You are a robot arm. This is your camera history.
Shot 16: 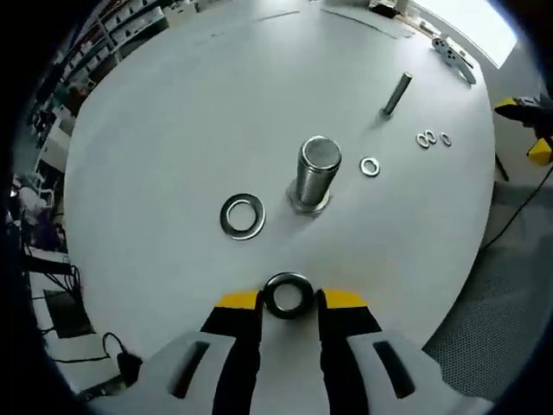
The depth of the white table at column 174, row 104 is 17.4 centimetres.
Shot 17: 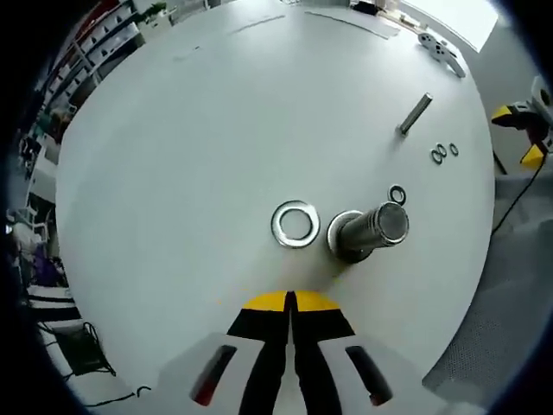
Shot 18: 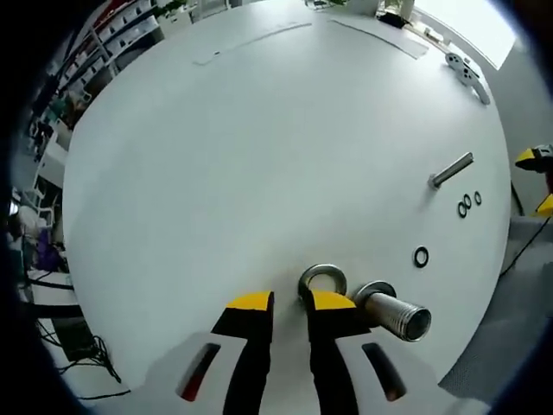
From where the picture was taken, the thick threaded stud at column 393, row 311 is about 7.4 centimetres away.
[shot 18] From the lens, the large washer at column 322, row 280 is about 12.8 centimetres away.
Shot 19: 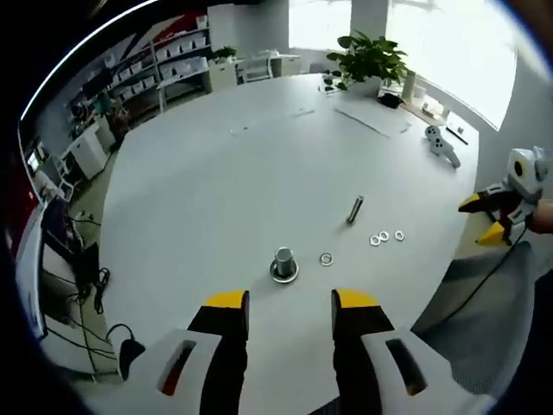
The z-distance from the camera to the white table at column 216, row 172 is 37.1 centimetres.
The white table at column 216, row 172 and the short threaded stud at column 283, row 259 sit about 27.4 centimetres from each other.
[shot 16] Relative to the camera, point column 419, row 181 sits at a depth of 14.3 centimetres.
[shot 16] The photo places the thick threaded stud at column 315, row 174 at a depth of 7.8 centimetres.
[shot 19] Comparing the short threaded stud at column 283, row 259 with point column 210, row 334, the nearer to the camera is point column 210, row 334.
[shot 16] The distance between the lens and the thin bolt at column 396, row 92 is 12.6 centimetres.
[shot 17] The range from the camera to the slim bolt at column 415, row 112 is 12.4 centimetres.
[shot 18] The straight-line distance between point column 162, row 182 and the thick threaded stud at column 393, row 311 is 21.8 centimetres.
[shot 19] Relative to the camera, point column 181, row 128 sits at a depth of 53.5 centimetres.
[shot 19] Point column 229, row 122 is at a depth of 52.1 centimetres.
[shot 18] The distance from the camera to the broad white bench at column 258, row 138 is 16.2 centimetres.
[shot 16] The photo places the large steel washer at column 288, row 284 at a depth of 12.5 centimetres.
